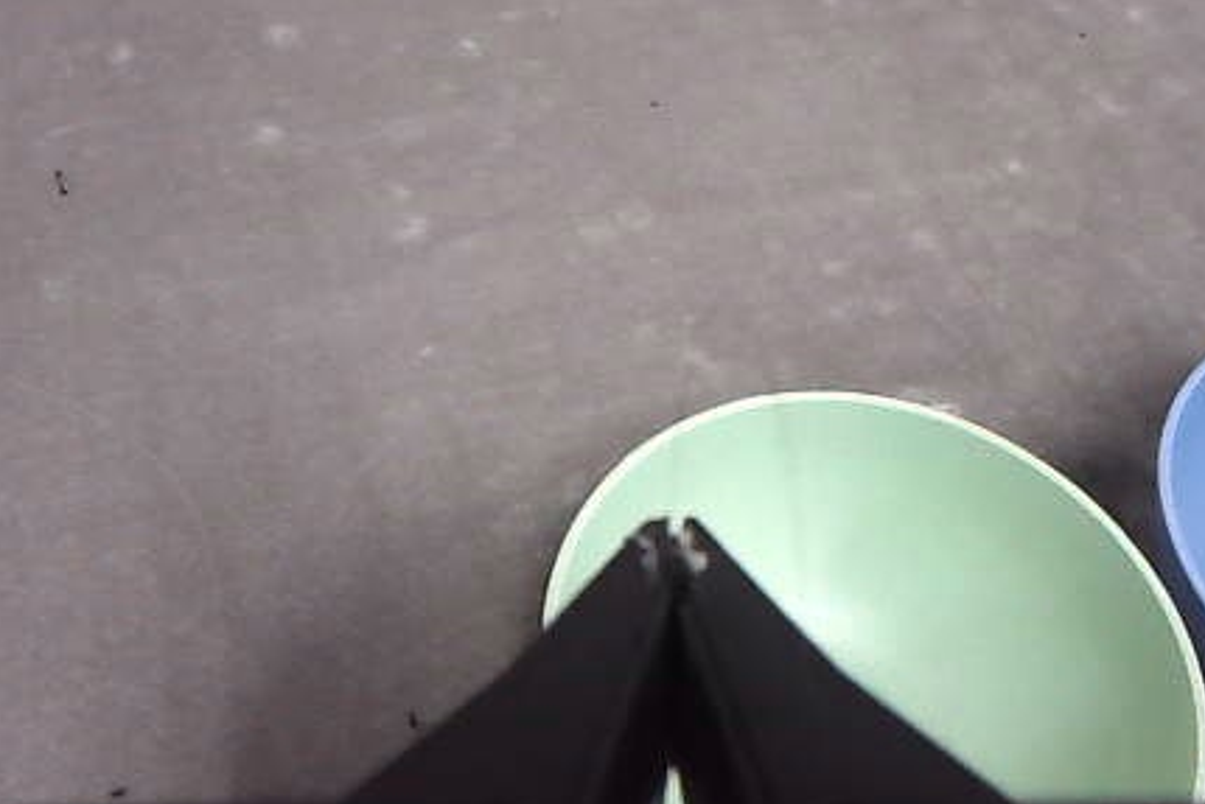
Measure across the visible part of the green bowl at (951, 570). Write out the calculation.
True size ≈ 14.5 cm
Opposite edges: (618, 468), (1204, 691)
Size in the image = √((1204 − 618)² + (691 − 468)²) = 627 px
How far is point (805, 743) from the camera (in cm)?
8.6
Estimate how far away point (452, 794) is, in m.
0.08
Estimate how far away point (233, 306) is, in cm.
45.8
